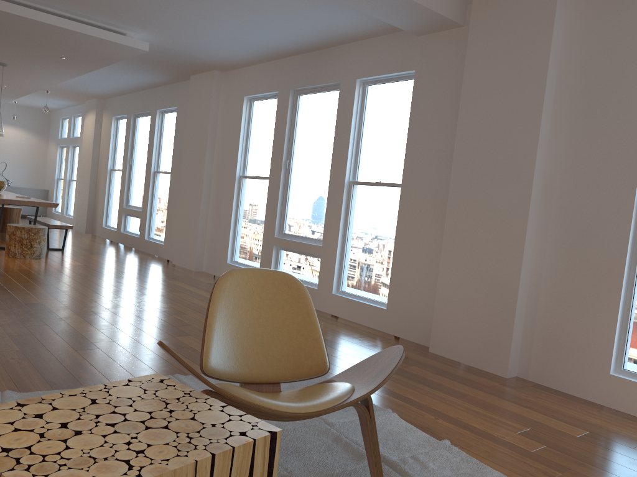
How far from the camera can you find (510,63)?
13.0 feet

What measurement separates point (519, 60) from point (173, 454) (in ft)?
12.2

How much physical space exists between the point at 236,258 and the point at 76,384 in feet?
13.9

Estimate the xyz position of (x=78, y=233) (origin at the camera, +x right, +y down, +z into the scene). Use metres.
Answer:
(-4.81, -0.11, 11.04)

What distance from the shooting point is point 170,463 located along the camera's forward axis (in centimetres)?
107

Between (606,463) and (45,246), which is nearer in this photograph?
(606,463)

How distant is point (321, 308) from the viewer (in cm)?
561

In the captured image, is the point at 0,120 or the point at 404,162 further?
the point at 0,120

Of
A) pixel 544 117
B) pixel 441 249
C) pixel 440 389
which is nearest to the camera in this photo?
pixel 440 389

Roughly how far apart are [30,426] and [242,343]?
121 centimetres

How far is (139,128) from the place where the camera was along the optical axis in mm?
9736

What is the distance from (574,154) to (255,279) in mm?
2461

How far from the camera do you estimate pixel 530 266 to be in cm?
390

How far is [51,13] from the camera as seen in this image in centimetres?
550

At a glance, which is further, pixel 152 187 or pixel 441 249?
pixel 152 187

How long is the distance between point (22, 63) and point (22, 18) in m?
2.43

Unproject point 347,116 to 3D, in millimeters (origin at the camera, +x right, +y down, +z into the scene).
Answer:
(287, -1211, 5465)

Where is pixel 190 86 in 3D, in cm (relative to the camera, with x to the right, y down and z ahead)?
(-183, -217, 785)

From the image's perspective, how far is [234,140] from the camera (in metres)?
7.08

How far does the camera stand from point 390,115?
518 centimetres

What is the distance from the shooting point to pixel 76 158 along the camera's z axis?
1256 cm

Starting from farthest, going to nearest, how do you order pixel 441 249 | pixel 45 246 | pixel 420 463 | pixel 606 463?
1. pixel 45 246
2. pixel 441 249
3. pixel 606 463
4. pixel 420 463

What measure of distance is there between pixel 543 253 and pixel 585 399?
0.99 metres
